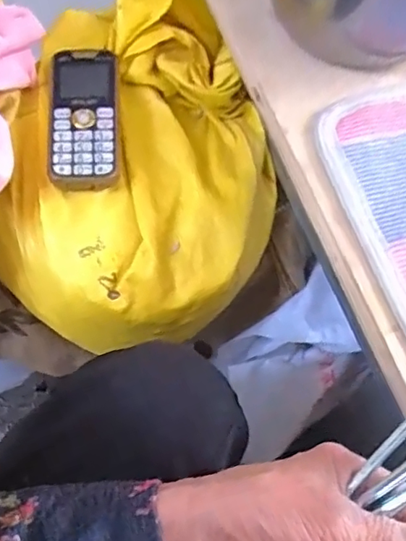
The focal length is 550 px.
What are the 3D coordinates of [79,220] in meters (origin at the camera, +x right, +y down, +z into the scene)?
(-0.105, -0.038, 0.469)

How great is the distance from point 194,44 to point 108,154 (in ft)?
0.477

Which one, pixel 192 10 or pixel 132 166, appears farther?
pixel 192 10

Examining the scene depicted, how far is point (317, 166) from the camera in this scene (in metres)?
0.424

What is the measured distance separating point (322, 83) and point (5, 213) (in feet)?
0.923

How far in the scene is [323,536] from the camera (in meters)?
0.247

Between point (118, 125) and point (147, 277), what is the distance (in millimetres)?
130

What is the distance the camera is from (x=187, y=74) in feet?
1.766

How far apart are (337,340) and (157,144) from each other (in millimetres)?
241

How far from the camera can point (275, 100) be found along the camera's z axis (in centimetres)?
45.8

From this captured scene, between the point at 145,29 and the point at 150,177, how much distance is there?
134mm

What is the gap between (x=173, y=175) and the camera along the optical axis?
0.508 metres

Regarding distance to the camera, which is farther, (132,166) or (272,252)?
(272,252)

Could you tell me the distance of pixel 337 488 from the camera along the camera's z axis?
266 millimetres

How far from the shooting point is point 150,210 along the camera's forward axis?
0.484 m

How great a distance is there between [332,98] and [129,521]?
343 millimetres

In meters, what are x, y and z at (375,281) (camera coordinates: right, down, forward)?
(0.109, 0.011, 0.372)

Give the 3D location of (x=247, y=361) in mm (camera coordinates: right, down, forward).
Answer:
(49, 107, 626)

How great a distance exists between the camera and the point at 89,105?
49.0 cm

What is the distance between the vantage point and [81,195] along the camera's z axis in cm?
47.3
